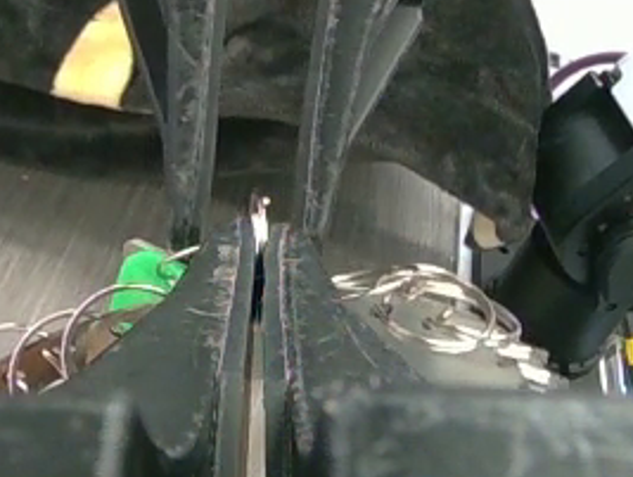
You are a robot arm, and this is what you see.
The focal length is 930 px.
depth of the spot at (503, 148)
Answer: about 40.7 centimetres
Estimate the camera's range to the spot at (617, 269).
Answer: about 41.7 centimetres
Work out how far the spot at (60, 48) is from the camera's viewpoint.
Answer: about 40.2 centimetres
